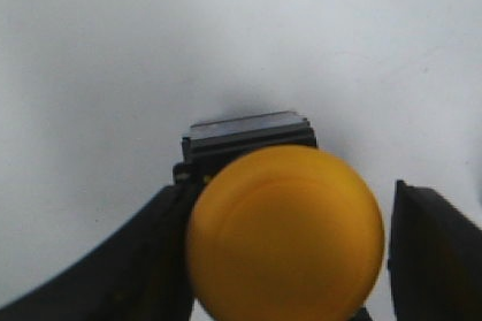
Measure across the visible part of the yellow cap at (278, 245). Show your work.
Real span ≈ 3.7 cm
Endpoints: (186, 245), (383, 245)
Span in the image = 383 - 186 = 197 px
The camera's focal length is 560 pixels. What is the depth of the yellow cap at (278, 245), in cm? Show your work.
Depth = focal length · real span / span in the image = 560 · 3.7 / 197 = 10.5 cm
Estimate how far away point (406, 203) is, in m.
0.11
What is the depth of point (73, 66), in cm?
16.7
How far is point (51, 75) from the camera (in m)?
0.17
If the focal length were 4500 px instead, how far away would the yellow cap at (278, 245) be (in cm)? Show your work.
Depth = focal length · real span / span in the image = 4500 · 3.7 / 197 = 84.5 cm
